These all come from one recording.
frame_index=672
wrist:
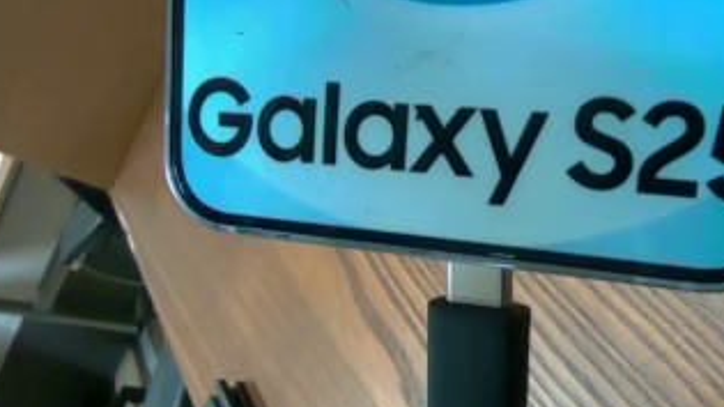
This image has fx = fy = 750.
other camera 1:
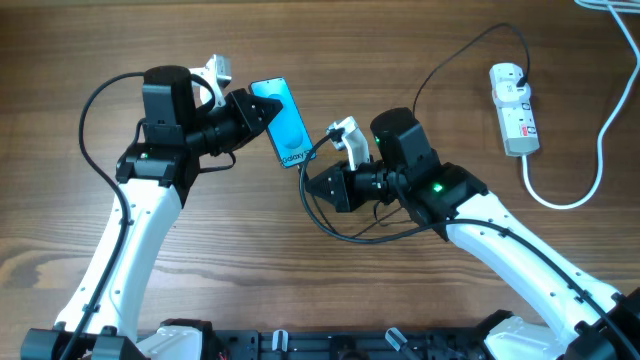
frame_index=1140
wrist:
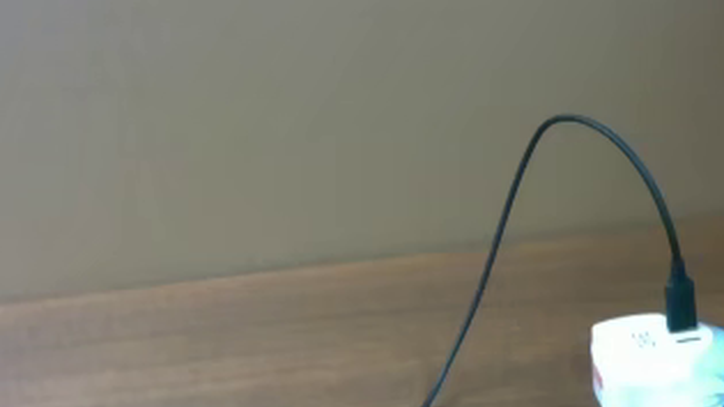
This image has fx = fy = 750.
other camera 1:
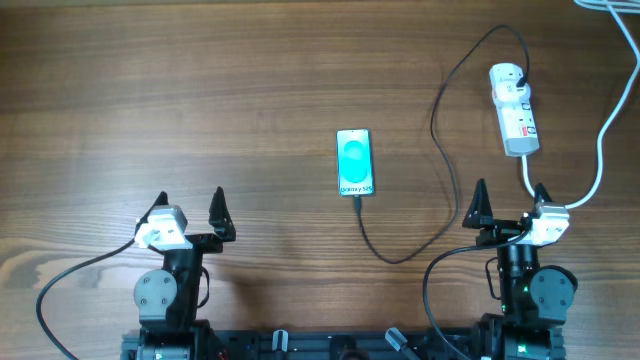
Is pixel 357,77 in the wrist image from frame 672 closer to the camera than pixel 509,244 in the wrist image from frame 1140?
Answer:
yes
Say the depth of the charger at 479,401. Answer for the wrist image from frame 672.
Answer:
0.088 m
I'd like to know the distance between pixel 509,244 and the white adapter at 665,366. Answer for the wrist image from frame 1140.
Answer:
0.289 m
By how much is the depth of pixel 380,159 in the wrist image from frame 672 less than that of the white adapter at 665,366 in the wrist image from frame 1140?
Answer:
0.247 m
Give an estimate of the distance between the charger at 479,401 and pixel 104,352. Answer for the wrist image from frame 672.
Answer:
2.580 m
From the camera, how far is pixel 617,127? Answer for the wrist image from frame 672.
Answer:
0.070 m
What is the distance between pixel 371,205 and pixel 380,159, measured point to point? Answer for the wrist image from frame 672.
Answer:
0.005 m
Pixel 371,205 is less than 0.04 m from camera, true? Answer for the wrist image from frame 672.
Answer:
no
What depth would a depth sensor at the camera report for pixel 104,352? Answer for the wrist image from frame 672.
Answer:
2.491 m
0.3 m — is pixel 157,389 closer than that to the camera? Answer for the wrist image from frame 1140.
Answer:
no
